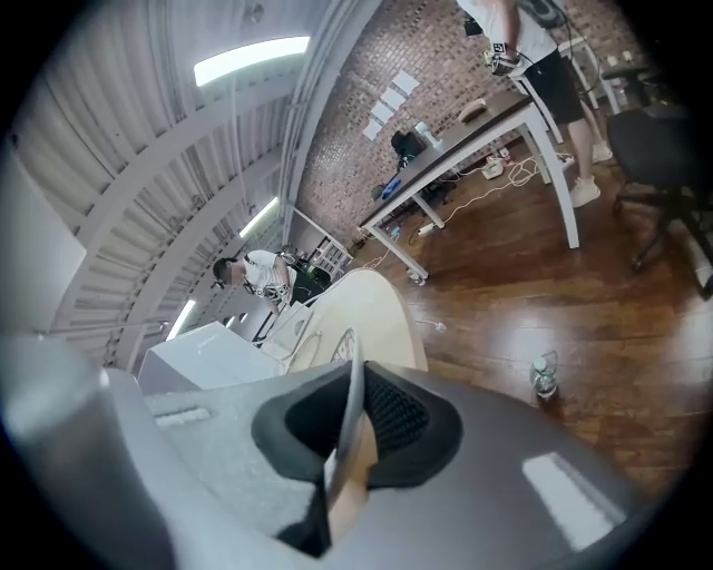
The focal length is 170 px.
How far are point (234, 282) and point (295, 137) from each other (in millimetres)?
2789

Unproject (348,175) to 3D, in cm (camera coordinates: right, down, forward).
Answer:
(-25.1, -205.4, 291.7)

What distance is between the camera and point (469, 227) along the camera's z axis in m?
1.287

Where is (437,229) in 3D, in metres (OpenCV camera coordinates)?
(0.842, -0.575, 1.725)

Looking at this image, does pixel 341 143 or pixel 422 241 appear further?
pixel 341 143

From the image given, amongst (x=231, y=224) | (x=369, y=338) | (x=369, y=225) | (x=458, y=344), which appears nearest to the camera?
(x=369, y=338)

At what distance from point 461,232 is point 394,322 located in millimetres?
1514

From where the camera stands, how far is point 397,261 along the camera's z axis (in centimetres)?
208.4

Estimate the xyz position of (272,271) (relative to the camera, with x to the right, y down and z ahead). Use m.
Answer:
(-0.779, -0.093, 1.372)

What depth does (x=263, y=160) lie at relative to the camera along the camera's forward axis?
247.6 centimetres

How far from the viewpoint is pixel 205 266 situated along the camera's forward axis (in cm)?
308.3

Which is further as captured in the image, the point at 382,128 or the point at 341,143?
the point at 341,143

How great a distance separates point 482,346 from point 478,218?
111.7cm

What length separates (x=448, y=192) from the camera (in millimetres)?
2013

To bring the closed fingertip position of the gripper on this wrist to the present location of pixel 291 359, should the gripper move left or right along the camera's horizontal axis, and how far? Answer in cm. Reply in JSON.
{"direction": "left", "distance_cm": 20.6}

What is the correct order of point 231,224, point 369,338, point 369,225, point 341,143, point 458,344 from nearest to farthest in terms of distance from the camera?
1. point 369,338
2. point 458,344
3. point 369,225
4. point 341,143
5. point 231,224

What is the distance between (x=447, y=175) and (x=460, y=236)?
1.249 m

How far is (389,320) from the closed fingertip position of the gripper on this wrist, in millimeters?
122

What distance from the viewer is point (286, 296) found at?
1.461 m

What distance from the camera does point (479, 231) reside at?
1.160 meters

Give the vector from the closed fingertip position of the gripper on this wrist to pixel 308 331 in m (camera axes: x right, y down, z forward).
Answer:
(-0.170, 0.113, 0.428)

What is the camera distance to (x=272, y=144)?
7.959 ft

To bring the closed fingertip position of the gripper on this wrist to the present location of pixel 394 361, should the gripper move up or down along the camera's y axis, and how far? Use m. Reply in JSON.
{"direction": "down", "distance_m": 0.030}

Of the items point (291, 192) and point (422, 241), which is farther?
point (291, 192)

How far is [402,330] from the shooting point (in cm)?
18.7

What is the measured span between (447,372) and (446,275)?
0.735 meters

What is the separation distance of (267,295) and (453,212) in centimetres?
208.3
